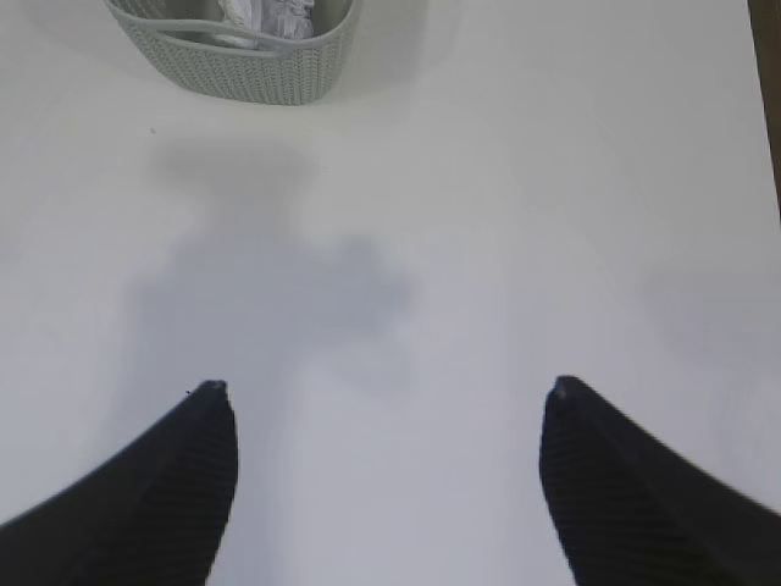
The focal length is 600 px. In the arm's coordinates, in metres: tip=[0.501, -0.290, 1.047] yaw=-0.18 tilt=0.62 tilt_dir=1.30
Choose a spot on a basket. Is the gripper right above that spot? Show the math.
Basket: at (250, 68)
Spot straight below the gripper: (351, 390)
Gap right in the image ≈ -0.064 m
Gap up in the image ≈ 0.194 m
Image right, in the arm's axes = (cos(yaw), sin(yaw)) = (cos(-0.18), sin(-0.18)) = (0.984, -0.179)
Image up, in the arm's axes = (-sin(yaw), cos(yaw)) = (0.179, 0.984)
Move = gap right · image right + gap up · image up = -0.064 · (0.984, -0.179) + 0.194 · (0.179, 0.984) = (-0.028, 0.202) m
New position = tip + move = (0.501, -0.290) + (-0.028, 0.202) = (0.473, -0.088) m
Length of the move = √((-0.028)² + 0.202²) = 0.204 m
Lined up (within 0.02 m)? 0.204 ≥ 0.02, so no
